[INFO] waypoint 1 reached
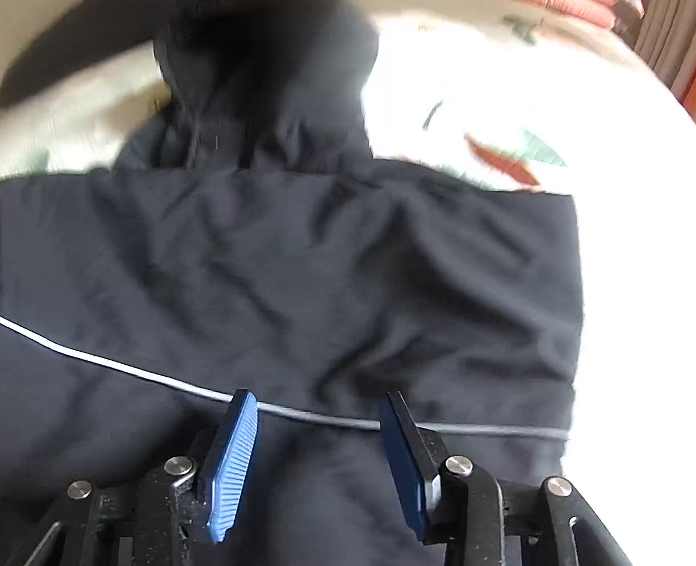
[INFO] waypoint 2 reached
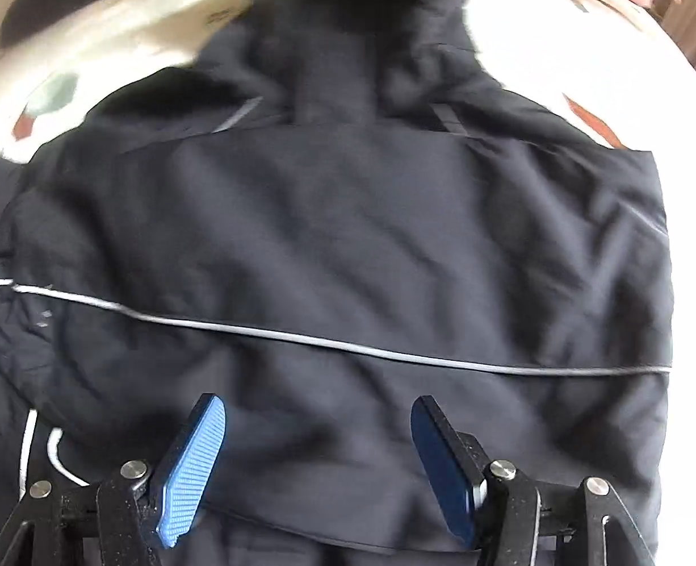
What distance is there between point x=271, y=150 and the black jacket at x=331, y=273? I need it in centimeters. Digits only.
7.5
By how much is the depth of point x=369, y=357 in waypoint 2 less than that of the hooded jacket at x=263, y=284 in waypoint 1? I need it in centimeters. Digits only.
3.1
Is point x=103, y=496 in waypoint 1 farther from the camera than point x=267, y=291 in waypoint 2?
no
